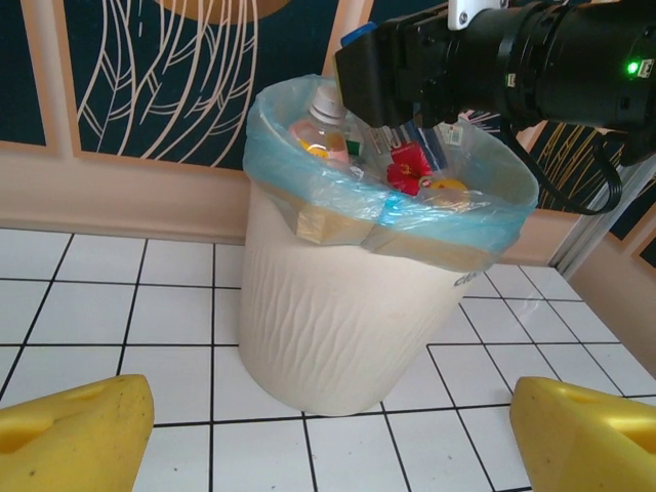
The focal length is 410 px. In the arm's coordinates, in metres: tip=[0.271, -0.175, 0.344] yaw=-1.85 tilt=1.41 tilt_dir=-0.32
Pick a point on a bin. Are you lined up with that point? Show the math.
Bin: at (337, 308)
Spot straight below the gripper: below the picture
Gap right in the picture ≈ 0.049 m
Gap up in the picture ≈ 0.190 m
Picture right, in the arm's axes = (cos(yaw), sin(yaw)) = (cos(-1.85), sin(-1.85)) = (-0.276, -0.961)
Picture up, in the arm's axes = (-sin(yaw), cos(yaw)) = (0.961, -0.276)
Move = gap right × picture right + gap up × picture up = 0.049 × (-0.276, -0.961) + 0.190 × (0.961, -0.276) = (0.169, -0.100) m
Target = tip + move = (0.271, -0.175) + (0.169, -0.100) = (0.440, -0.275) m
Length of the move = √(0.169² + (-0.100)²) = 0.196 m
Lined up (within 0.02 m)? 0.196 ≥ 0.02, so no
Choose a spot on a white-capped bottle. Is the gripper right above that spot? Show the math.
White-capped bottle: at (321, 126)
Spot straight below the gripper: below the picture
Gap right in the picture ≈ 0.001 m
Gap up in the picture ≈ 0.270 m
Picture right, in the arm's axes = (cos(yaw), sin(yaw)) = (cos(-1.85), sin(-1.85)) = (-0.276, -0.961)
Picture up, in the arm's axes = (-sin(yaw), cos(yaw)) = (0.961, -0.276)
Move = gap right × picture right + gap up × picture up = 0.001 × (-0.276, -0.961) + 0.270 × (0.961, -0.276) = (0.259, -0.075) m
Target = tip + move = (0.271, -0.175) + (0.259, -0.075) = (0.530, -0.250) m
Length of the move = √(0.259² + (-0.075)²) = 0.270 m
Lined up (within 0.02 m)? 0.270 ≥ 0.02, so no
